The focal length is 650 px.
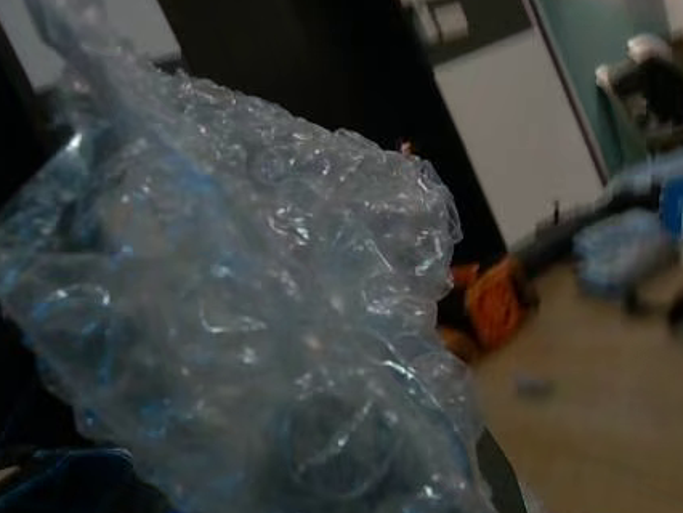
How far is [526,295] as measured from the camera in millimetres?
841

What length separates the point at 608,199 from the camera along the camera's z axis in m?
0.93

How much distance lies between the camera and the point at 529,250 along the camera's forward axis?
0.90m

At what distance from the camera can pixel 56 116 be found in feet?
0.33

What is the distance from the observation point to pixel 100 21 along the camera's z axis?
3.94 inches

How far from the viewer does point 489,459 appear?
95 millimetres

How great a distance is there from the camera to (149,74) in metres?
0.10

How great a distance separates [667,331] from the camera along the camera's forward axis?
64.3 cm
